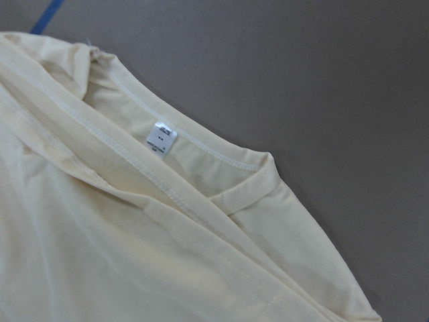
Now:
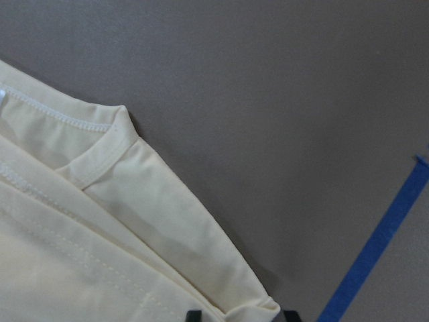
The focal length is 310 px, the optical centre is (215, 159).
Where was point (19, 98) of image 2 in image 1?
[187, 139]
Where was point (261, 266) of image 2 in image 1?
[368, 289]
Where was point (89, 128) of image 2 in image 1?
[240, 167]
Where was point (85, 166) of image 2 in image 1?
[236, 197]
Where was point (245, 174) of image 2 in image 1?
[363, 217]
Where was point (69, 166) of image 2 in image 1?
[221, 195]
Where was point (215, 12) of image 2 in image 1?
[350, 83]
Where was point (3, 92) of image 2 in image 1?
[175, 133]
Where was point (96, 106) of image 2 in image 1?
[247, 150]
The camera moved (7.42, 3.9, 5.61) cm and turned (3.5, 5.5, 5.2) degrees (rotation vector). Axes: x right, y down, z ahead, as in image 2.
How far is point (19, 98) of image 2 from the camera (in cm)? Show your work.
In image 1: (187, 139)
Lens distortion: small
Corrected for the turn = (187, 139) rotated by (-3.5, -5.5, -5.2) degrees = (156, 162)
Shift in x = 156 - 19 = 137 px
Pixels from centre = 156 - 215 = -59 px
Depth = (focal length * move right - pixels from centre * move ahead) / shift = (310 * 7.42 - (-59) * 5.61) / 137 = (2300.2 - (-330.99)) / 137 = 2631.19 / 137 = 19.2 cm
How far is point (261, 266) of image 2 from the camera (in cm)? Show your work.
In image 1: (368, 289)
Lens distortion: small
Corrected for the turn = (368, 289) rotated by (-3.5, -5.5, -5.2) degrees = (348, 293)
Shift in x = 348 - 261 = 87 px
Pixels from centre = 348 - 215 = 133 px
Depth = (focal length * move right - pixels from centre * move ahead) / shift = (310 * 7.42 - 133 * 5.61) / 87 = (2300.2 - 746.13) / 87 = 1554.07 / 87 = 17.9 cm
